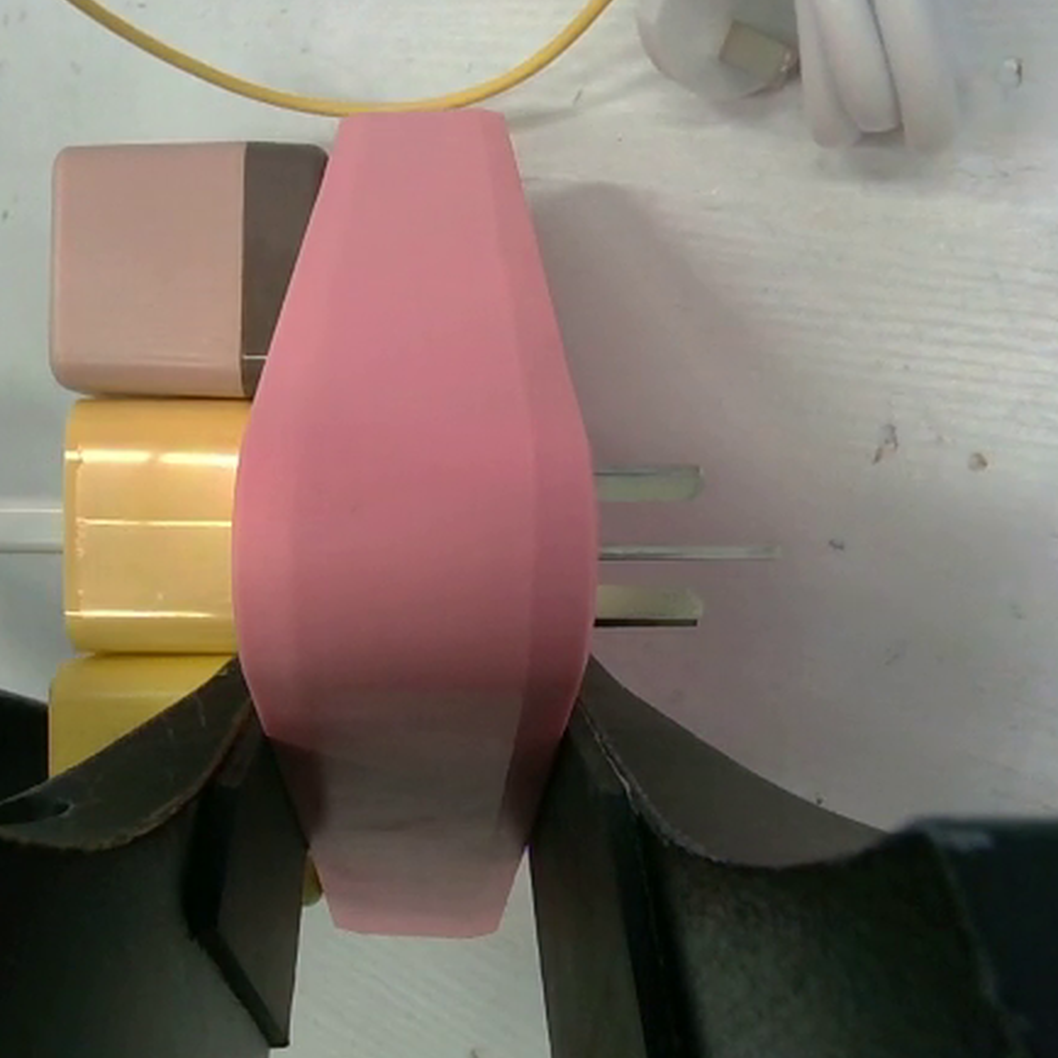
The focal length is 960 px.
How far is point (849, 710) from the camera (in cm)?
17.7
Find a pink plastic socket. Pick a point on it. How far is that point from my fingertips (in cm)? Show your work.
Where the fingertips would meet: pixel (417, 633), depth ≈ 14.9 cm
Pink plastic socket: pixel (415, 503), depth ≈ 8.3 cm
Forward = object depth - fingertip depth = 8.3 - 14.9 = -6.6 cm
Right of the fingertips ≈ 0.0 cm
Down from the fingertips ≈ -1.9 cm
Straight-line distance = sqrt(forward^2 + right^2 + down^2) = sqrt((-6.6)^2 + 0.0^2 + (-1.9)^2) = 6.9 cm
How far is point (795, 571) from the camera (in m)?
0.181
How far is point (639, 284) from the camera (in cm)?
19.4
